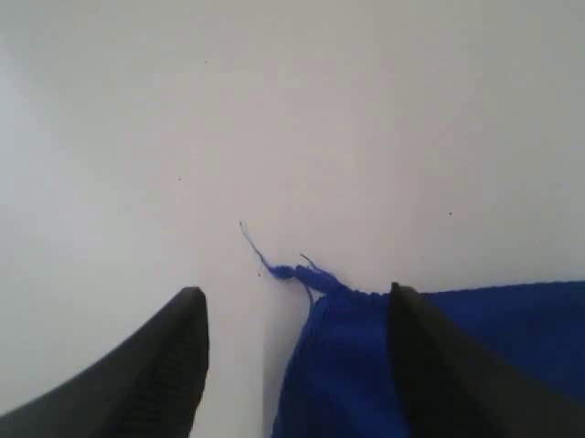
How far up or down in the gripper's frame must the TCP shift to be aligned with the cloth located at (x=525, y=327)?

down by 3.1 cm

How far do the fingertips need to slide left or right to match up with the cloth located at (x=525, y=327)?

right by 8.4 cm

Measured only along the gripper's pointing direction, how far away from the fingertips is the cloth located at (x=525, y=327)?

3.9 cm

